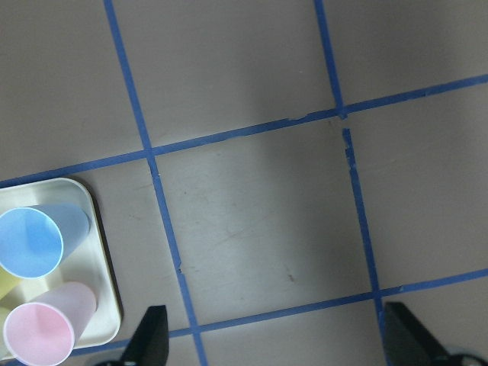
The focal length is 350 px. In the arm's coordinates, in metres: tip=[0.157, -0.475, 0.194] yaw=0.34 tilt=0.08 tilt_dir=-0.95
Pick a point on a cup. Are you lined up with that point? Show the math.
Cup: pixel (41, 234)
Spot straight below the gripper: (252, 199)
Offset right in the picture ≈ -0.233 m
Offset up in the picture ≈ -0.038 m
Picture right, in the arm's axes = (cos(yaw), sin(yaw)) = (cos(0.34), sin(0.34)) = (0.943, 0.333)
Picture up, in the arm's axes = (-sin(yaw), cos(yaw)) = (-0.333, 0.943)
Move = offset right × picture right + offset up × picture up = -0.233 × (0.943, 0.333) + (-0.038) × (-0.333, 0.943) = (-0.207, -0.113) m
Target = tip + move = (0.157, -0.475) + (-0.207, -0.113) = (-0.050, -0.588) m
Length of the move = √((-0.207)² + (-0.113)²) = 0.236 m
Lined up (within 0.02 m)? 0.236 ≥ 0.02, so no
